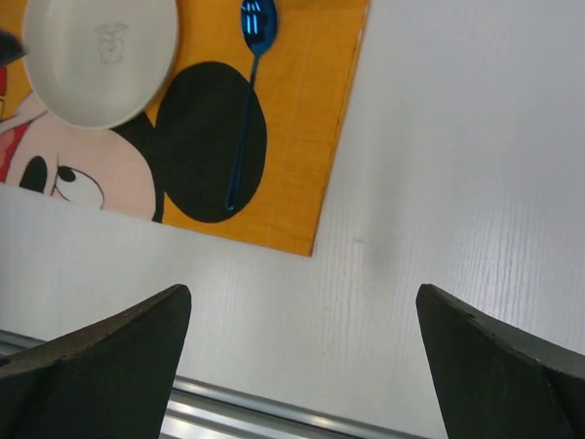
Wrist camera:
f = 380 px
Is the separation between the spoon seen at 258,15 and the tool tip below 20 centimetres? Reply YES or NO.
NO
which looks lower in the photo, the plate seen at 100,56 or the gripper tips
the gripper tips
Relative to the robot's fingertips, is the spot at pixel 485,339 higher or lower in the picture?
lower
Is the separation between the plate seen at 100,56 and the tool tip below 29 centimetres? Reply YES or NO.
NO
